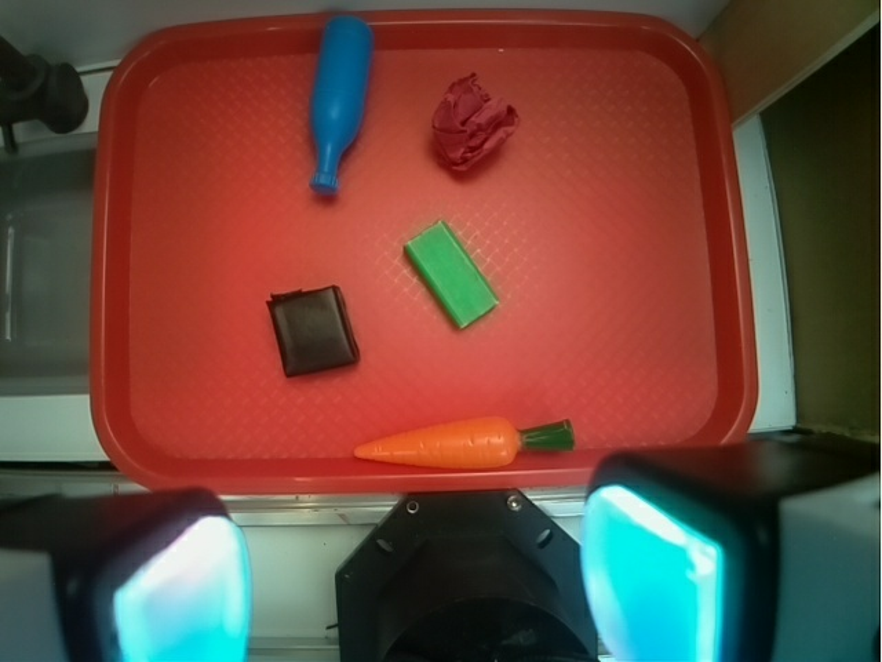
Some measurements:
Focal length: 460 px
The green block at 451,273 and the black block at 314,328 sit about 9.0 cm from each other.
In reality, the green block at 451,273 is 3.2 cm wide.
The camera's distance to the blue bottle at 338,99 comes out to 27.8 cm.
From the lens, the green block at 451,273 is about 28.3 cm away.
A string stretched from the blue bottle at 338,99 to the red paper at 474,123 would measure 8.6 cm.
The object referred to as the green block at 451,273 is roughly 6.4 cm long.
